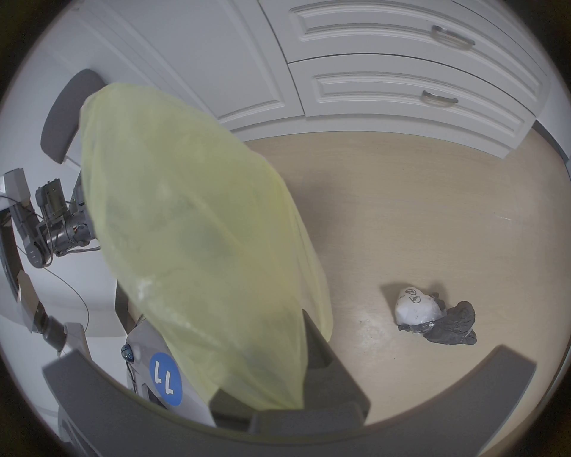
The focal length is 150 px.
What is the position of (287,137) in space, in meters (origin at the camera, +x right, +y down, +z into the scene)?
(0.011, -0.350, 0.541)

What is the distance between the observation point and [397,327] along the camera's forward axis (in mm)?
265

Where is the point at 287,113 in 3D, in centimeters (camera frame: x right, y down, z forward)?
(0.8, -38.0, 43.7)

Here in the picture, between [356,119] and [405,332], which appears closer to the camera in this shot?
[405,332]

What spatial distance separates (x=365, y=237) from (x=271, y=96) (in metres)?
0.491

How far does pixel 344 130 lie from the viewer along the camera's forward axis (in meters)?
0.458

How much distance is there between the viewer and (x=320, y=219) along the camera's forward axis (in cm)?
40.5

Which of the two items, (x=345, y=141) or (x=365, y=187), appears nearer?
(x=365, y=187)

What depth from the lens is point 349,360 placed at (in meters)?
0.279

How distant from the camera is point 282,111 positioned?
430 millimetres

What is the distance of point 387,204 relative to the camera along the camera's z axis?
35.2 centimetres

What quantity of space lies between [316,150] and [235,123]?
0.330m

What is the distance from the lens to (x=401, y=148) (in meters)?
0.376

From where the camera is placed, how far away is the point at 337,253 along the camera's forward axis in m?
0.365

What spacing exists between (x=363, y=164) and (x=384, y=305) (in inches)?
15.03

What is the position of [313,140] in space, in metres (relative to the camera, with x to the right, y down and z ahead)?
(0.102, -0.312, 0.495)

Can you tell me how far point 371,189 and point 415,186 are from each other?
129 mm

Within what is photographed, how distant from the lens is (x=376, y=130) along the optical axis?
0.412 metres

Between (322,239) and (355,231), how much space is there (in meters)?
0.087

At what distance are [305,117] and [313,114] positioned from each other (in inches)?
1.54

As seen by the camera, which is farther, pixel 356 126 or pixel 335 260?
pixel 356 126
